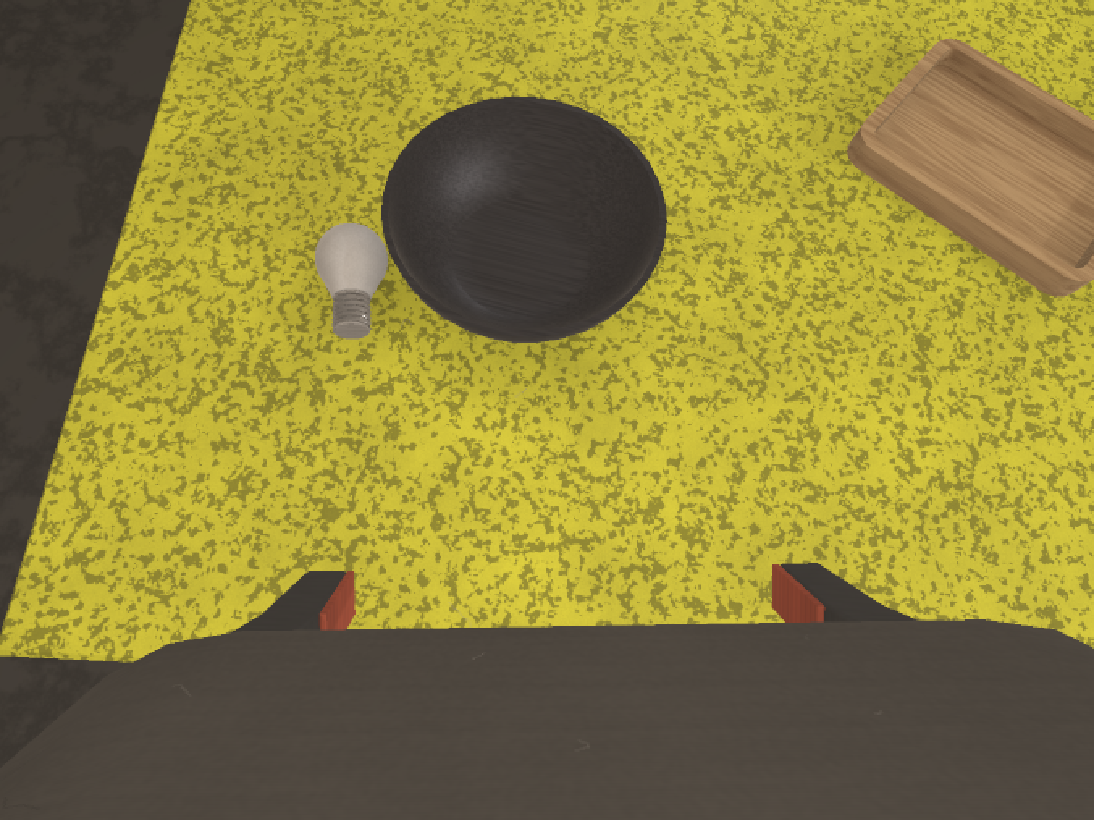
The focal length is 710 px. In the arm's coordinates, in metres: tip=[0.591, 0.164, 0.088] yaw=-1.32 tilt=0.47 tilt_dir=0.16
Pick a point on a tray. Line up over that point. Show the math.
Tray: pixel (989, 164)
Where the gripper would land: (524, 626)
Gap right in the image ≈ 0.255 m
Gap up in the image ≈ 0.232 m
Image right, in the arm's axes = (cos(yaw), sin(yaw)) = (cos(-1.32), sin(-1.32)) = (0.248, -0.969)
Image up, in the arm's axes = (-sin(yaw), cos(yaw)) = (0.969, 0.248)
Move = gap right * image right + gap up * image up = 0.255 * (0.248, -0.969) + 0.232 * (0.969, 0.248) = (0.288, -0.190) m
New position = tip + move = (0.591, 0.164) + (0.288, -0.190) = (0.879, -0.026) m
Distance to move = sqrt(0.288^2 + (-0.190)^2) = 0.345 m
Lined up already (within 0.02 m)? 0.345 >= 0.02, so no
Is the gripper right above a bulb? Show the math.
Bulb: pixel (351, 275)
Where the gripper would land: (524, 626)
Gap right in the image ≈ -0.076 m
Gap up in the image ≈ 0.145 m
Image right, in the arm's axes = (cos(yaw), sin(yaw)) = (cos(-1.32), sin(-1.32)) = (0.248, -0.969)
Image up, in the arm's axes = (-sin(yaw), cos(yaw)) = (0.969, 0.248)
Move = gap right * image right + gap up * image up = -0.076 * (0.248, -0.969) + 0.145 * (0.969, 0.248) = (0.122, 0.110) m
New position = tip + move = (0.591, 0.164) + (0.122, 0.110) = (0.713, 0.274) m
Distance to move = sqrt(0.122^2 + 0.110^2) = 0.164 m
Lined up (within 0.02 m)? 0.164 >= 0.02, so no
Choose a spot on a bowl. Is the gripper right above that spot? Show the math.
Bowl: pixel (524, 219)
Where the gripper would land: (524, 626)
Gap right in the image ≈ 0.003 m
Gap up in the image ≈ 0.192 m
Image right, in the arm's axes = (cos(yaw), sin(yaw)) = (cos(-1.32), sin(-1.32)) = (0.248, -0.969)
Image up, in the arm's axes = (-sin(yaw), cos(yaw)) = (0.969, 0.248)
Move = gap right * image right + gap up * image up = 0.003 * (0.248, -0.969) + 0.192 * (0.969, 0.248) = (0.187, 0.045) m
New position = tip + move = (0.591, 0.164) + (0.187, 0.045) = (0.778, 0.209) m
Distance to move = sqrt(0.187^2 + 0.045^2) = 0.192 m
Lined up (within 0.02 m)? 0.192 >= 0.02, so no
